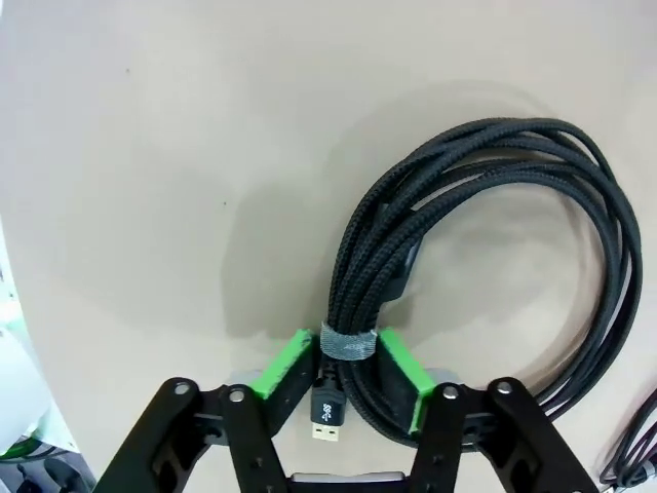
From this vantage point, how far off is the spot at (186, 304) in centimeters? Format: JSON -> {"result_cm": 14.4}
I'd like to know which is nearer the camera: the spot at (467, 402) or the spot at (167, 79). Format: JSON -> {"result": "spot at (467, 402)"}
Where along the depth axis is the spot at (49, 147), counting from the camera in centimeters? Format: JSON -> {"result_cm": 12.2}
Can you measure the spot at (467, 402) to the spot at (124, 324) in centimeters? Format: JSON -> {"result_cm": 14.2}
